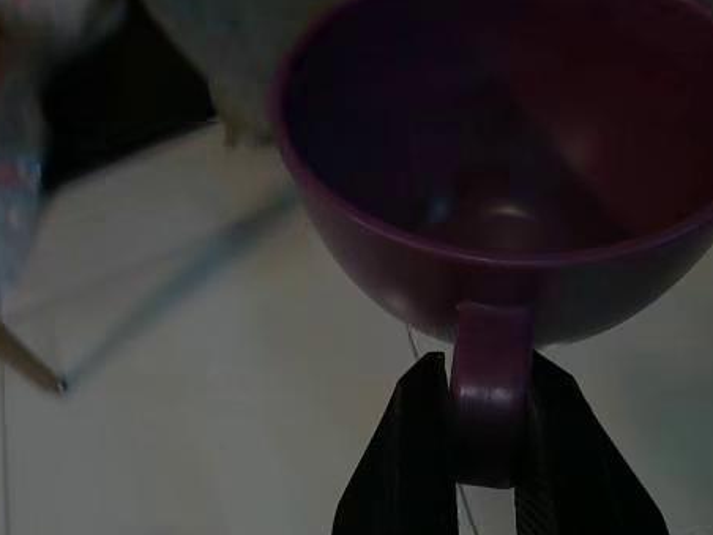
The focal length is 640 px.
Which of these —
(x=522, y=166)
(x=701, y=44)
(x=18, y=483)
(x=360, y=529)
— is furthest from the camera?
(x=18, y=483)

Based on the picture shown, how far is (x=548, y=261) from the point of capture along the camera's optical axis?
0.087 m

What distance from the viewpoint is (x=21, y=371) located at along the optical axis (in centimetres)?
81.5

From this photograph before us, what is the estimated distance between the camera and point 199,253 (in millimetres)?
877

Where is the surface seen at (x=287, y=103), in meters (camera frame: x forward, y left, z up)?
(0.120, 0.012, 0.030)

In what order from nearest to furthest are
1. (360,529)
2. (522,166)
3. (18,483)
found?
(360,529) → (522,166) → (18,483)

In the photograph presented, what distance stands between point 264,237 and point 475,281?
0.796 m

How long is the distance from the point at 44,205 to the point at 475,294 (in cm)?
100.4

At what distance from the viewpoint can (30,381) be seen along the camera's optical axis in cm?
82.6

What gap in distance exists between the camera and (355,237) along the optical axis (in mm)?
97

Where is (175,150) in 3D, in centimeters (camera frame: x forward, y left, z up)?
(96.3, 26.1, 17.0)

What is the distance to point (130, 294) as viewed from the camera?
873mm

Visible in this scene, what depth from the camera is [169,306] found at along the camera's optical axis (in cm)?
85.2

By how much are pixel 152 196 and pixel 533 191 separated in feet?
2.755

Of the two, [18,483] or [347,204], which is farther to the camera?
[18,483]

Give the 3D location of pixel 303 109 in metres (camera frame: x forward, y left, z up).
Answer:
(0.129, 0.010, 0.031)

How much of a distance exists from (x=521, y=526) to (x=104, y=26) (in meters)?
1.218

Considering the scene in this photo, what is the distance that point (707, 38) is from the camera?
0.382 feet

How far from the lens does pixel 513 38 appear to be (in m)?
0.150

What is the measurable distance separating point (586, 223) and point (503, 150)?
29 mm

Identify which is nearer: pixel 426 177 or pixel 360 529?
pixel 360 529

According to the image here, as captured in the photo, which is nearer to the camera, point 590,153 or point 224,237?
point 590,153
